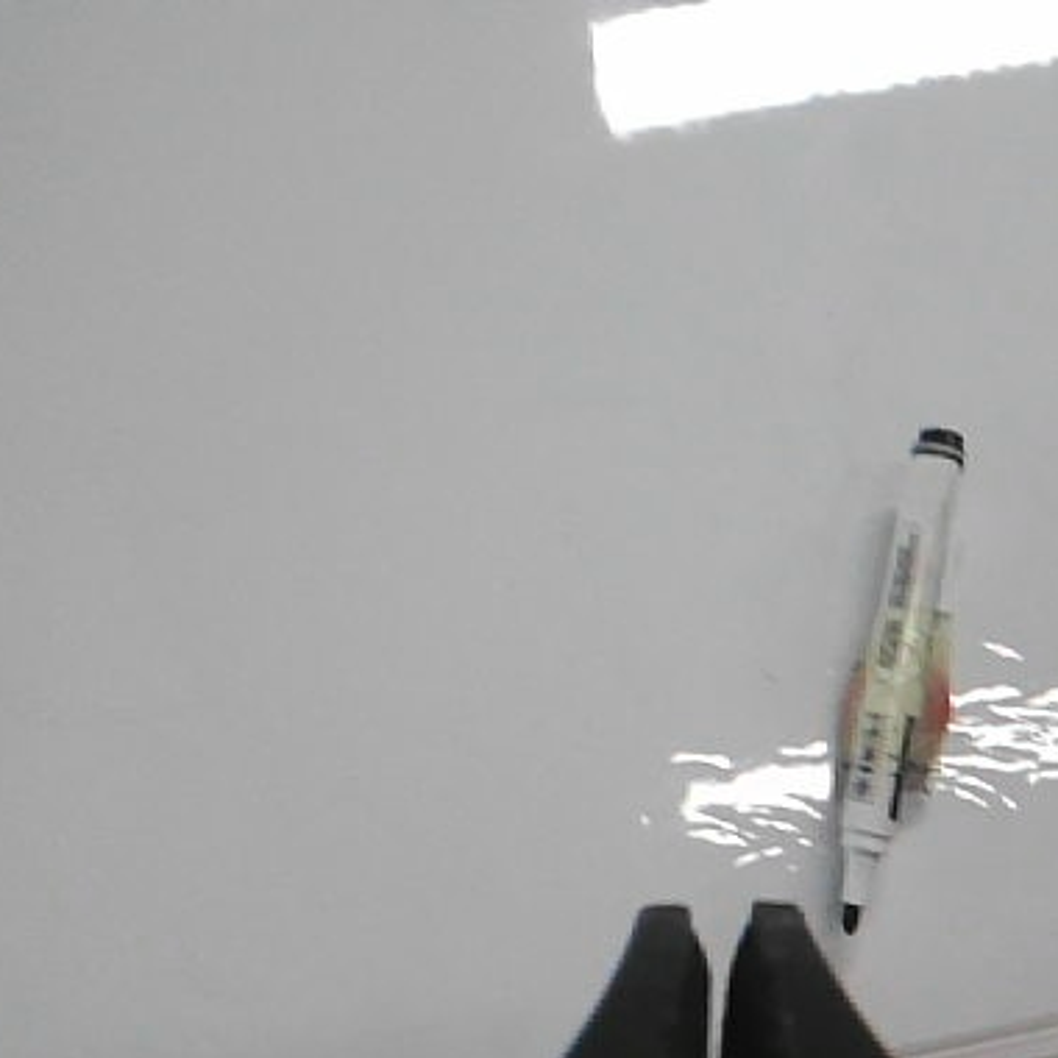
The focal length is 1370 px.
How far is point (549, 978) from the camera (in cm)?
36.4
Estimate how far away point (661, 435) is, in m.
0.397
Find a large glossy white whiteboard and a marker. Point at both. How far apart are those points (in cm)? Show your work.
Large glossy white whiteboard: pixel (366, 460), depth ≈ 39.0 cm
Marker: pixel (897, 708), depth ≈ 36.1 cm
Difference across the image ≈ 16.2 cm
Depth difference = 39.0 − 36.1 = 2.9 cm
Total distance = √(difference across the image² + depth difference²) = √(16.2² + 2.9²) = 16.5 cm
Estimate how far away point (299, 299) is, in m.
0.399
